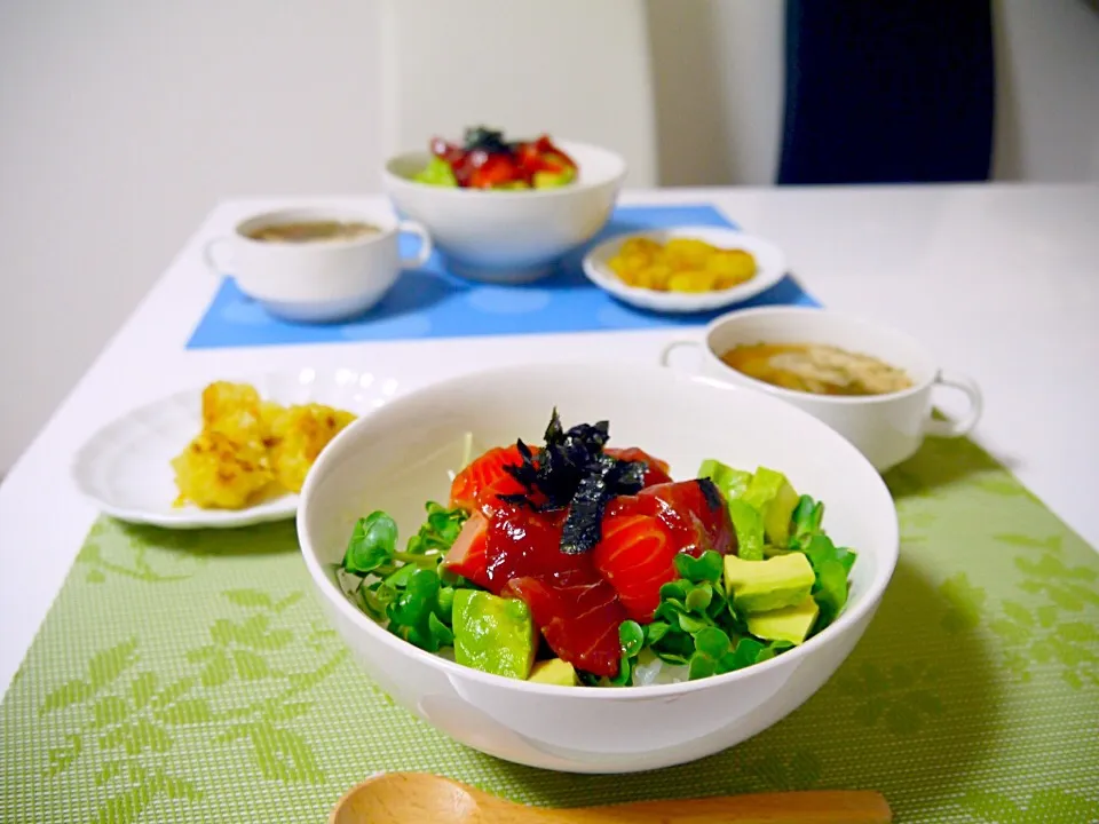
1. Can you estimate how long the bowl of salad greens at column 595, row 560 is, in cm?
It's 19.0 cm long.
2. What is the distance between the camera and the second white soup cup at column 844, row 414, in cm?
Approximately 47.5 cm.
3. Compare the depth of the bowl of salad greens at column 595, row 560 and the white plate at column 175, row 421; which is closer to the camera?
the bowl of salad greens
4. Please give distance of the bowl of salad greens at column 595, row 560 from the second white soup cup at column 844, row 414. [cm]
~14.4 cm
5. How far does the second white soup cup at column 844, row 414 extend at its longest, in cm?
Somewhere around 13.5 cm.
